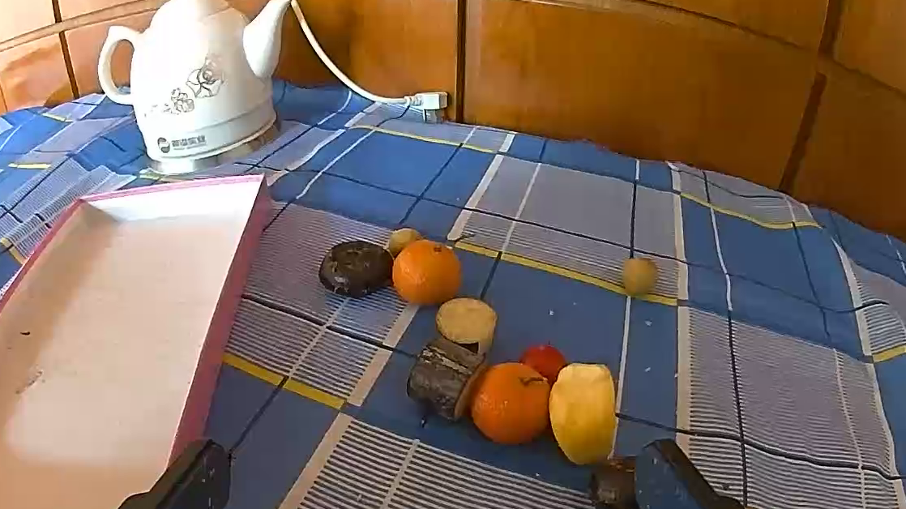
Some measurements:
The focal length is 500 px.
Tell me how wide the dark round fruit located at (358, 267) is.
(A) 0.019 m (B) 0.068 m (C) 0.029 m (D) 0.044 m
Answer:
(D)
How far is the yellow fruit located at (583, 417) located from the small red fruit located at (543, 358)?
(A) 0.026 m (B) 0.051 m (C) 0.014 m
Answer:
(B)
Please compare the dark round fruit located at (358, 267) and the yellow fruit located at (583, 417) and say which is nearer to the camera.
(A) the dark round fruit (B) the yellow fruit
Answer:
(B)
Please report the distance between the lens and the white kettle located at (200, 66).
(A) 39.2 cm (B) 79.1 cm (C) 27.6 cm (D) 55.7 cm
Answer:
(A)
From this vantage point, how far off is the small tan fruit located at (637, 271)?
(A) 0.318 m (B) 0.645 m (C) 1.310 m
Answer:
(A)
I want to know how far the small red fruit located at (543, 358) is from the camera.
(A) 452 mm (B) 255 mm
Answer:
(B)
